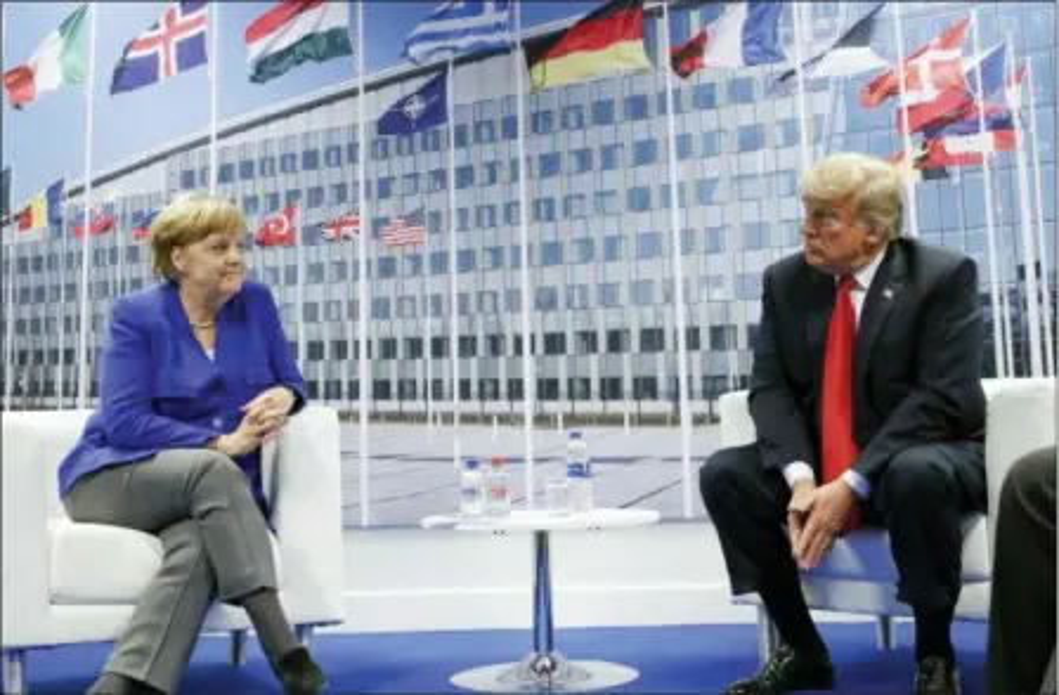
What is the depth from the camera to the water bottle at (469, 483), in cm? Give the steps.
Edge pixels: (471, 458), (470, 516)
True size parallel to the image plane ~ 14.5 cm
Size in the image = sqrt((471 - 470)**2 + (516 - 458)**2) = 58 px
Focal length ~ 1070 px
Depth = focal length * true size / size in the image = 1070 * 14.5 / 58 = 267.5 cm
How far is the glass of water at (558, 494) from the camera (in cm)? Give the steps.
Edge pixels: (556, 478), (556, 514)
True size parallel to the image plane ~ 9.0 cm
Size in the image = 514 - 478 = 36 px
Depth = focal length * true size / size in the image = 1070 * 9.0 / 36 = 267.5 cm
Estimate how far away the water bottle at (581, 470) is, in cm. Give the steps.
Edge pixels: (572, 430), (582, 510)
True size parallel to the image plane ~ 20.4 cm
Size in the image = sqrt((582 - 572)**2 + (510 - 430)**2) = 81 px
Depth = focal length * true size / size in the image = 1070 * 20.4 / 81 = 269.5 cm
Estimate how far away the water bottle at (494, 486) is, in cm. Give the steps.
Edge pixels: (496, 456), (496, 517)
True size parallel to the image plane ~ 14.4 cm
Size in the image = 517 - 456 = 61 px
Depth = focal length * true size / size in the image = 1070 * 14.4 / 61 = 252.6 cm
